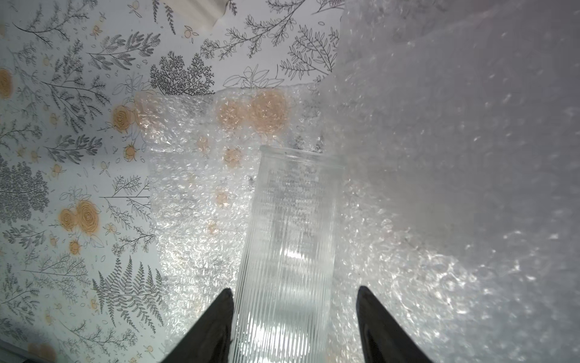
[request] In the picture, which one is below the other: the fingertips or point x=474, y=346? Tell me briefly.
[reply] Point x=474, y=346 appears below the fingertips in the picture.
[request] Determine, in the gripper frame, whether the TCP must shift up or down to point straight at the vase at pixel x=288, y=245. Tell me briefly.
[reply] It's down in the gripper's frame.
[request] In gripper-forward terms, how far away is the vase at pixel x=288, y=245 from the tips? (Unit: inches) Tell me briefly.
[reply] Looks like 3.7 inches.
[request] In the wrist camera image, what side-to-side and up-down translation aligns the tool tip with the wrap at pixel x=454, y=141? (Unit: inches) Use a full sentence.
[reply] Move 5.0 inches right and 1.7 inches up to align with the wrap at pixel x=454, y=141.
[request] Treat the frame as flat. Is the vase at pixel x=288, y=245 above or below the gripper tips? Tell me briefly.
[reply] In the frame, the vase at pixel x=288, y=245 is above the gripper tips.
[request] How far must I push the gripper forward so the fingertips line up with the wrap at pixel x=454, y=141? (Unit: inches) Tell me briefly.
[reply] Still 3.7 inches.
